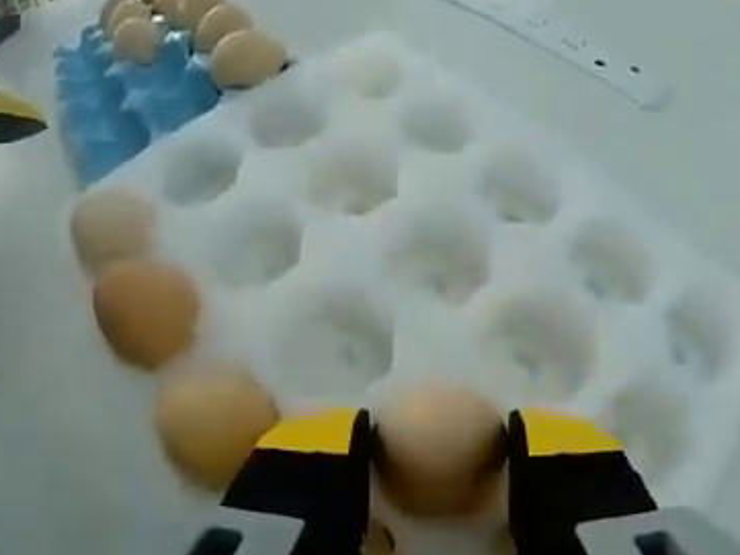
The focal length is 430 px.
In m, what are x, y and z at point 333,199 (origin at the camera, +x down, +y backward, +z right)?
(-0.032, -0.180, -0.016)

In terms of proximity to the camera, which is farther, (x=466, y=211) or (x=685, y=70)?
(x=685, y=70)

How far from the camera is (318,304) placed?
15.7 cm

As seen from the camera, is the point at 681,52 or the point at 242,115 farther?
the point at 681,52

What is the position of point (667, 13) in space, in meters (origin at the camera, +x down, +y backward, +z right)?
(-0.298, -0.339, 0.337)

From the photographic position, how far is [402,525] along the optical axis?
0.113m

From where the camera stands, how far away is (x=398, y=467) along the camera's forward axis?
0.109 metres

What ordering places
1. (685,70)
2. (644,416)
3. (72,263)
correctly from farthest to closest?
(685,70), (72,263), (644,416)

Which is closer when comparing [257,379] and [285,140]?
[257,379]

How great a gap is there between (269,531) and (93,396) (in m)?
0.121

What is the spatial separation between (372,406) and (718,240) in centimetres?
21.6

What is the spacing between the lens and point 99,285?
14.3 centimetres

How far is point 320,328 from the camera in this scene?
0.153 metres

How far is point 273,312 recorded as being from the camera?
156 mm

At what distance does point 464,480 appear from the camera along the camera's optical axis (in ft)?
0.343

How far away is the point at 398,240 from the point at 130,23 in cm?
24.9

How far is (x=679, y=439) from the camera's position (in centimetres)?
12.2

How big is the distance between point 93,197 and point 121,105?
0.259 ft

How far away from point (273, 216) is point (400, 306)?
0.066 meters

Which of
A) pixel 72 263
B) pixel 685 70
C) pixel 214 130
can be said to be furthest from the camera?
pixel 685 70

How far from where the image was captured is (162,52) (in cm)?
24.4

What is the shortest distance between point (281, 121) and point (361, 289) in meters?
0.102

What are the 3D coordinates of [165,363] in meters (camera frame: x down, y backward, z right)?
(0.033, -0.144, -0.075)
